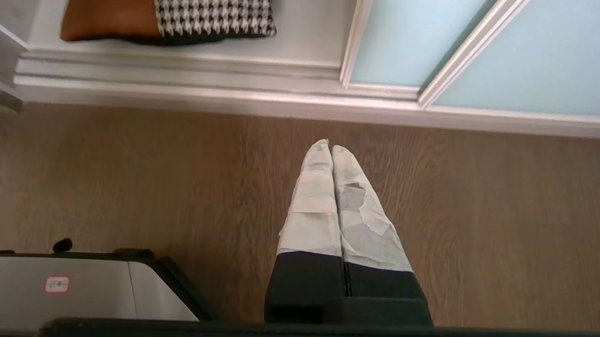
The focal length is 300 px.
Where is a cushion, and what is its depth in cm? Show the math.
Pixel: (159, 22)
Edges: (62, 22), (273, 22)
Apparent size = 273 − 62 = 211 px
Physical size ≈ 42.4 cm
Distance = focal length × physical size ÷ apparent size = 300 × 42.4 ÷ 211 = 60.3 cm
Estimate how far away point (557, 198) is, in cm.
73.8
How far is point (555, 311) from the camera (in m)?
0.704
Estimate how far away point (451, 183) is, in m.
0.737
